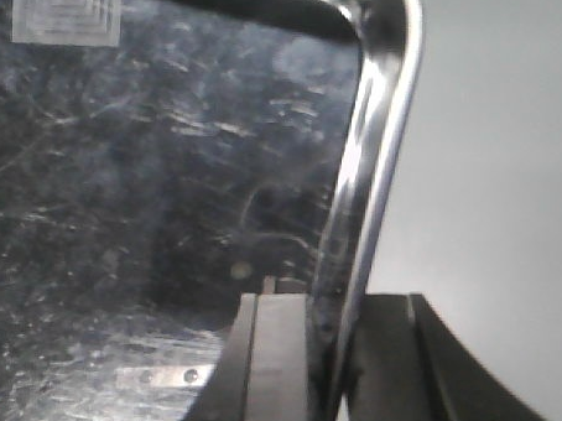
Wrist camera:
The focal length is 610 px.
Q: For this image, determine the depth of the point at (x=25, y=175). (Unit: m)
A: 0.171 metres from the camera.
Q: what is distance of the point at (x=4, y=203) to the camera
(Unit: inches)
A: Approximately 6.7 inches.
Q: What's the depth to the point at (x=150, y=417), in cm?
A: 16.4 centimetres, roughly.
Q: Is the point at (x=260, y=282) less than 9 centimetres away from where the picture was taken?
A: no
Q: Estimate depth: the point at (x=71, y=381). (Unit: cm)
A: Approximately 16.7 centimetres.
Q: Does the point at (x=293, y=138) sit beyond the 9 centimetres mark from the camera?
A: yes
